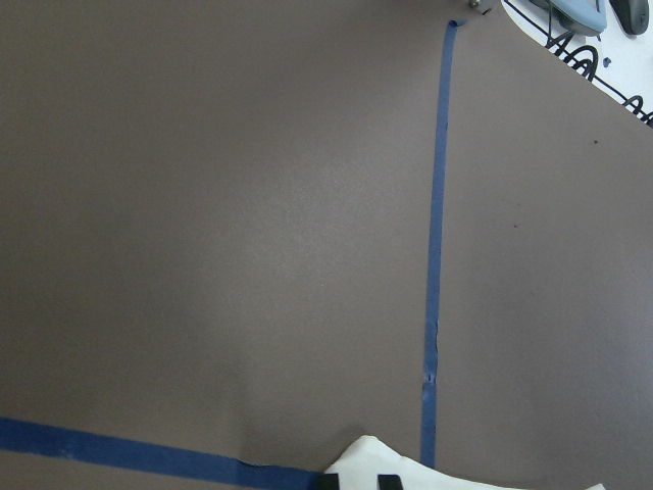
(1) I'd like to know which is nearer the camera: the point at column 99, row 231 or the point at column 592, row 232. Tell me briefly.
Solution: The nearer one is the point at column 99, row 231.
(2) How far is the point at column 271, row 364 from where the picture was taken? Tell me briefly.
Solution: 8.7 in, roughly.
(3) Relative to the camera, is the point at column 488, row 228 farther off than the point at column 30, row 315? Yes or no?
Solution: yes
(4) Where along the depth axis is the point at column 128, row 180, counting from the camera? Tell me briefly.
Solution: 8.4 in from the camera.
